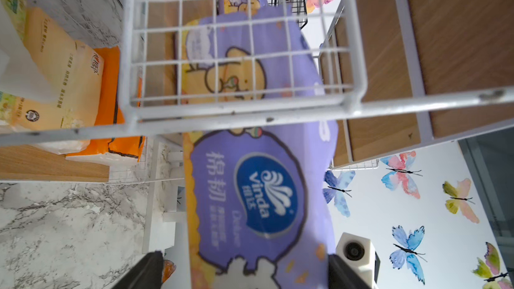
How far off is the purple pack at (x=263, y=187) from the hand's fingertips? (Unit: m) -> ~0.042m
